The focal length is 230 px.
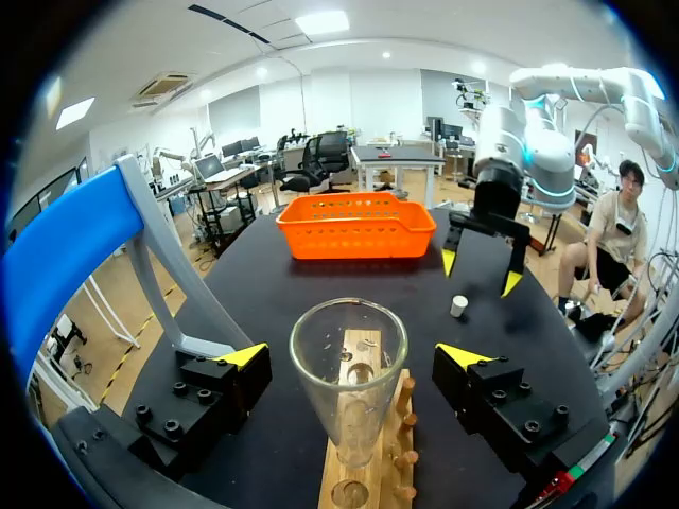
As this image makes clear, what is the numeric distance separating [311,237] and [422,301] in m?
0.223

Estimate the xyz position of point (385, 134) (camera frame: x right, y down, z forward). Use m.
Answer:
(0.789, -2.922, 4.367)

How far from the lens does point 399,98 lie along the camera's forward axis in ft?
12.757

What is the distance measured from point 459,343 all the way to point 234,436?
0.968 feet

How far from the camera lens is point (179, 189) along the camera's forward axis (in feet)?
7.093

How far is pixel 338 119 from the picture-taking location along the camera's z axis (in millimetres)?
4163

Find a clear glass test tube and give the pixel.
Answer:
[349, 393]

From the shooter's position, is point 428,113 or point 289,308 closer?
point 289,308

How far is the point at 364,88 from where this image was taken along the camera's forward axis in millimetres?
3776

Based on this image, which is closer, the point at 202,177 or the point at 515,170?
the point at 515,170

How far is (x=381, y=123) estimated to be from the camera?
4.240m

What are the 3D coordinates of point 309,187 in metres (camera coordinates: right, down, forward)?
(-0.380, -0.725, 1.981)

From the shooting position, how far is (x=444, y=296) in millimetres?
333

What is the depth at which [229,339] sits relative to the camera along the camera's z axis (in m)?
0.210

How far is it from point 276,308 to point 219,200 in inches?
108.74

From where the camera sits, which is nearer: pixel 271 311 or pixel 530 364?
pixel 530 364

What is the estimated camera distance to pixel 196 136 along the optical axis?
79.25 inches

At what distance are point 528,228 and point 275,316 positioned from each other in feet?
1.293
